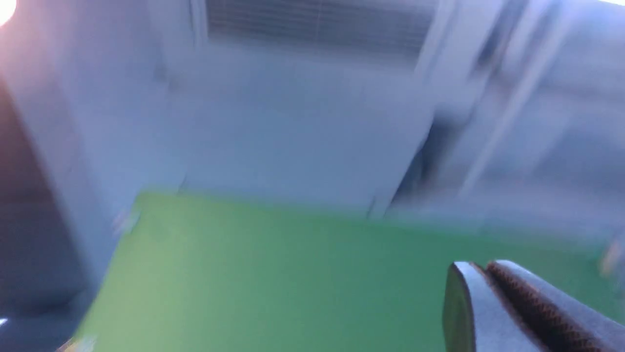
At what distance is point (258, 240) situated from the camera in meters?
0.71

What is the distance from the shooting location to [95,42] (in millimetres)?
1042

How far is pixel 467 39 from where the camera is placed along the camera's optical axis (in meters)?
0.93

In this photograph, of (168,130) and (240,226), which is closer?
(240,226)

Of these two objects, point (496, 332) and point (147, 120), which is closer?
point (496, 332)

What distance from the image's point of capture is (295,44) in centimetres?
101.1

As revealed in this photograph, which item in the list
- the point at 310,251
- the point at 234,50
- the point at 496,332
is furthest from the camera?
the point at 234,50

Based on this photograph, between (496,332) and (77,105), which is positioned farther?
(77,105)

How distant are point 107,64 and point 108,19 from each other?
5.08 inches

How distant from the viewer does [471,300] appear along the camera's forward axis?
0.10 m

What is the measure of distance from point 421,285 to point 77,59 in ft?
3.14

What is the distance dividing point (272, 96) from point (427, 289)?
0.66 metres

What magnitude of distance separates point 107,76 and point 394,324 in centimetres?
92.4

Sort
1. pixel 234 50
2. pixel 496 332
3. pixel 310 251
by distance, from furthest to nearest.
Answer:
pixel 234 50 > pixel 310 251 > pixel 496 332

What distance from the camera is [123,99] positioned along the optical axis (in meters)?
1.17

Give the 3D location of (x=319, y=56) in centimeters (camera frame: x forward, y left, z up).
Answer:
(102.8, -1.4, 29.1)

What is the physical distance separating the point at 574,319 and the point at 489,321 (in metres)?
0.01

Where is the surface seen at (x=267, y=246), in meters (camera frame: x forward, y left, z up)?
(0.703, 0.072, -0.103)

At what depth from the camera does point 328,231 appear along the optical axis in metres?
0.73

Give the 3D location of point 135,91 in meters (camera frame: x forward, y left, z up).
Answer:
(1.151, 0.460, 0.234)

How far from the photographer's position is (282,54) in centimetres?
103.7

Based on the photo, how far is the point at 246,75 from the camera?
109.5 centimetres

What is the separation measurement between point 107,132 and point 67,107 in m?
0.12
